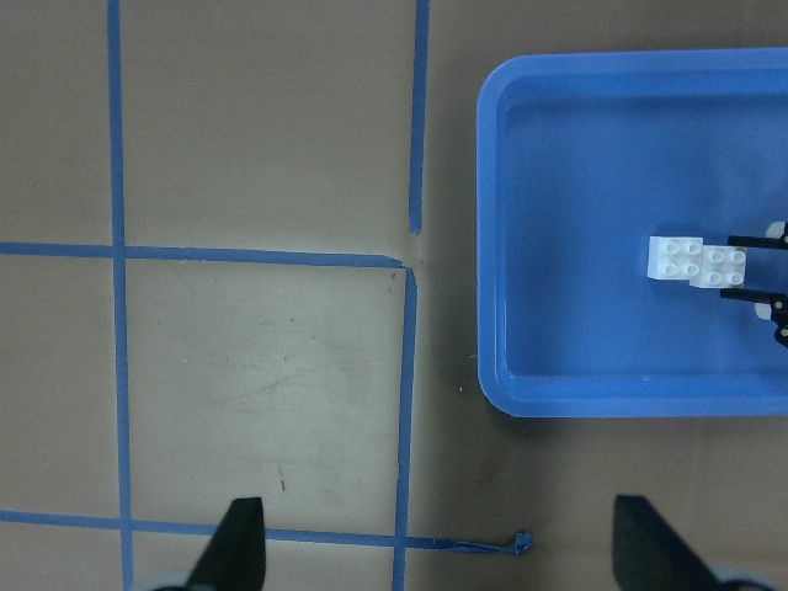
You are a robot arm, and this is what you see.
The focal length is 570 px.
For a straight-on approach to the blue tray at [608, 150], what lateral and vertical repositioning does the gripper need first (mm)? 150 to the right, 140 up
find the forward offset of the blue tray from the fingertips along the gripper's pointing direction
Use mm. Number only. 294
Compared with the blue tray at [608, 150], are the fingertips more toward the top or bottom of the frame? bottom
